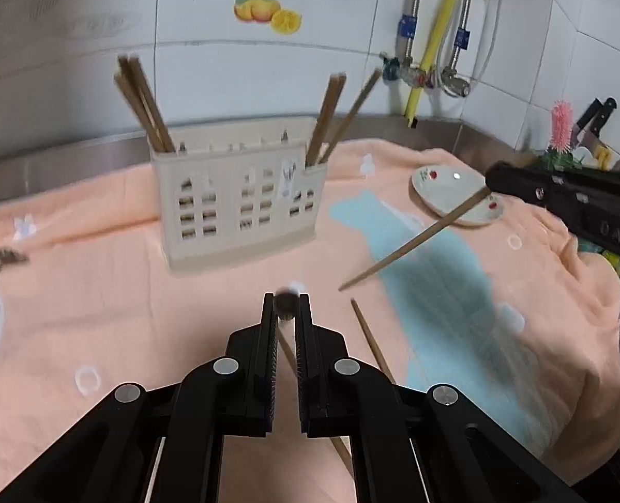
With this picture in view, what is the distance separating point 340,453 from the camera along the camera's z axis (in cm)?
21.6

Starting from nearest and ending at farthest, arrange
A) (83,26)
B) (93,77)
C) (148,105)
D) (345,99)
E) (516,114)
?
(148,105), (83,26), (93,77), (345,99), (516,114)

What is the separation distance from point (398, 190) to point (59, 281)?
53.9cm

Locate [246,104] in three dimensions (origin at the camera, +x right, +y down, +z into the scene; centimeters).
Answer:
(-8.8, -20.7, 40.9)

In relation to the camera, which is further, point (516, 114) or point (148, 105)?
point (516, 114)

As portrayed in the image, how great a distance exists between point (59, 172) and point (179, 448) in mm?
405

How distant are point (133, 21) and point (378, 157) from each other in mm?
453

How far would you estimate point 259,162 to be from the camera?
29.0 cm

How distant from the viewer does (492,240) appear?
1.551ft

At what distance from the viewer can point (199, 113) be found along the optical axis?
0.38 meters

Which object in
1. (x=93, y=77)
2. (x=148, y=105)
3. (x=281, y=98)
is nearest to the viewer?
(x=148, y=105)

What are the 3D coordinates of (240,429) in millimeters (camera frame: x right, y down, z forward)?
(-16, 43, 67)

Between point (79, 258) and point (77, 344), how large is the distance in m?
0.12

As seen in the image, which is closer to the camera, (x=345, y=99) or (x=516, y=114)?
(x=345, y=99)

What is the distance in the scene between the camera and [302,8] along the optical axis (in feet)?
1.13

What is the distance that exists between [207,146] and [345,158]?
26.9 centimetres

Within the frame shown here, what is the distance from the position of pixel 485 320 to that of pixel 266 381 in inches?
14.08

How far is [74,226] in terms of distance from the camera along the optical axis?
32.2 centimetres

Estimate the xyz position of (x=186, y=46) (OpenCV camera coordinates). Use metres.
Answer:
(-0.151, -0.252, 0.313)

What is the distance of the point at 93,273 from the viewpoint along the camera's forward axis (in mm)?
297

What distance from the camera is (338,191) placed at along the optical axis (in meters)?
0.52

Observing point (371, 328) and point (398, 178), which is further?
point (398, 178)

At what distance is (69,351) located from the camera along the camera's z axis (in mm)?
221
